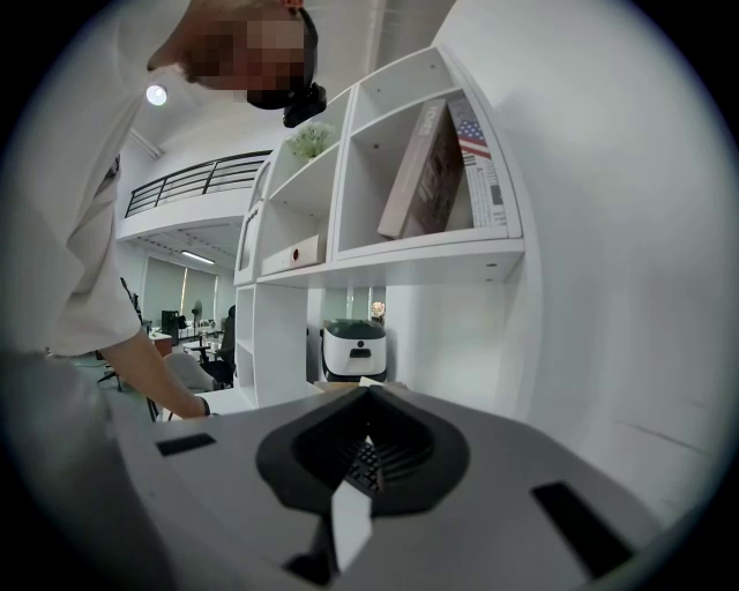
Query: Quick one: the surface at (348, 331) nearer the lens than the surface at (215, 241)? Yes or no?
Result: yes
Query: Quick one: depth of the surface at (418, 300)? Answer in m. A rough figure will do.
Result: 1.1 meters
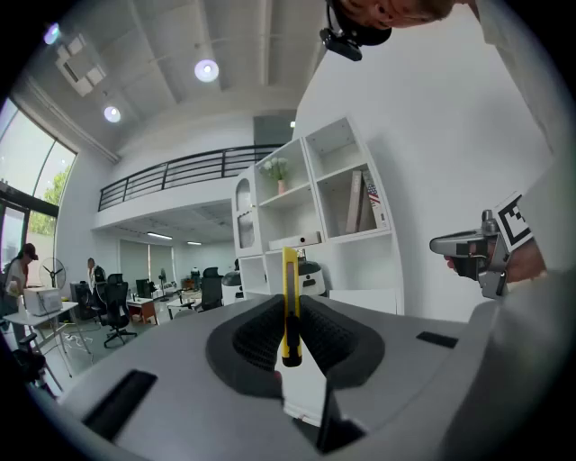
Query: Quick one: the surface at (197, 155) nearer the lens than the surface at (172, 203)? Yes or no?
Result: no
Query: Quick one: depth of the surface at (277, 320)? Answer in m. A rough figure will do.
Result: 0.1 meters
